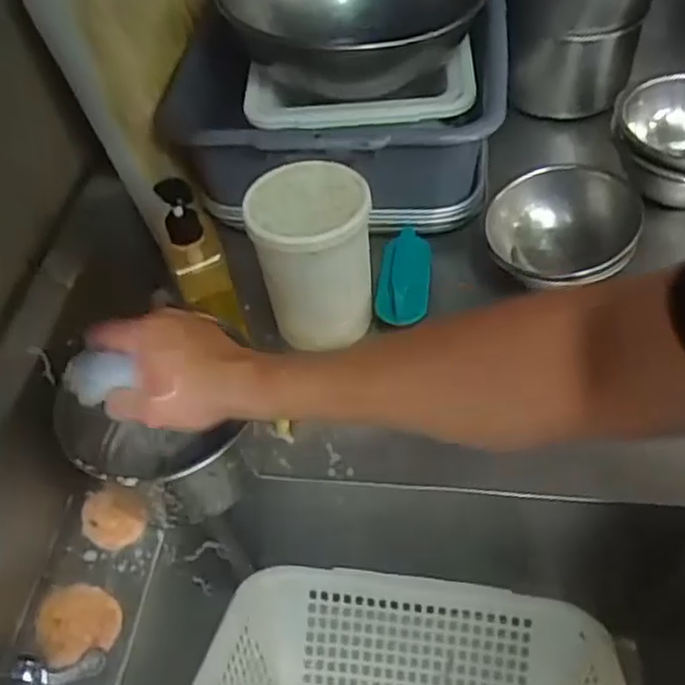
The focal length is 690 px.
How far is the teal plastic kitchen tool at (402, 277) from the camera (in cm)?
75.5
